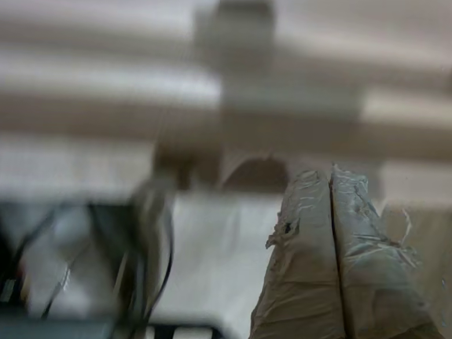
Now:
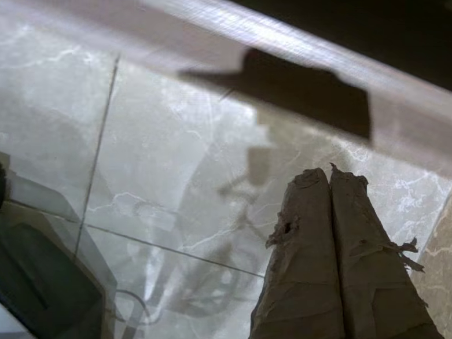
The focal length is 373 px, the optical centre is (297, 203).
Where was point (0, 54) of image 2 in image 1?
out of view
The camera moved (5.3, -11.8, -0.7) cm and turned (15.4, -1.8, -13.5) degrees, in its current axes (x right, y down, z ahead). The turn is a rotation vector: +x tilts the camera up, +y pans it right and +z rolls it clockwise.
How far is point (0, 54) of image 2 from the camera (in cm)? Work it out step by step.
In image 1: out of view, so can't triangulate
Depth ≈ 48.1 cm
